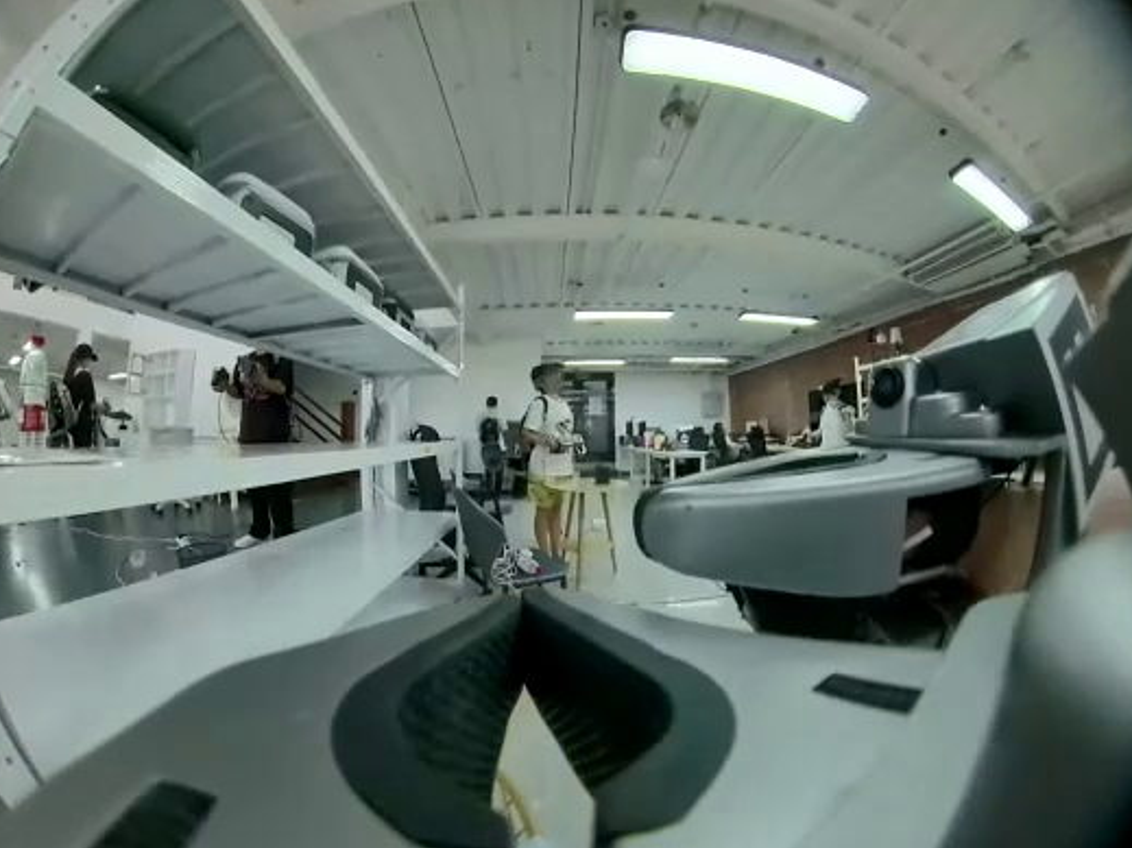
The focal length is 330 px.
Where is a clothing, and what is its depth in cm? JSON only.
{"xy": [550, 415], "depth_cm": 249.9}
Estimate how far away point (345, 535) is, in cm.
132.6
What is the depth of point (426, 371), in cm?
180.6
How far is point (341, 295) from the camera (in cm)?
73.0
